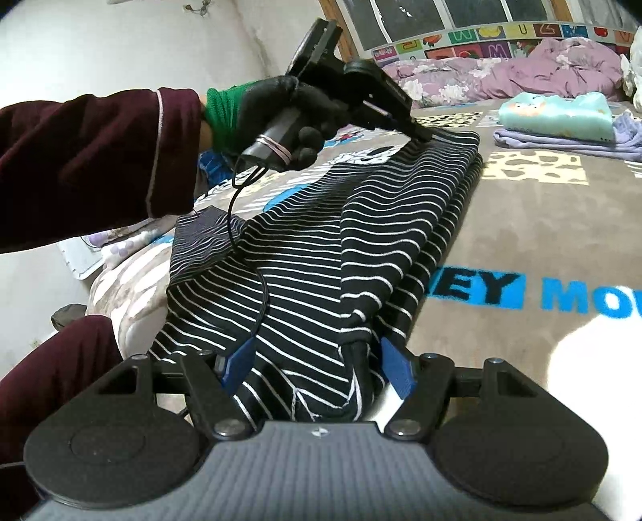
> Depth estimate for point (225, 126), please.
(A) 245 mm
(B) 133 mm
A
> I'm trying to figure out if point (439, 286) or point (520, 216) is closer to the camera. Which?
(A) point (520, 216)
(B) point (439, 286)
B
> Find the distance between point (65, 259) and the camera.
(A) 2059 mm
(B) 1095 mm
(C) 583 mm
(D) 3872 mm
B
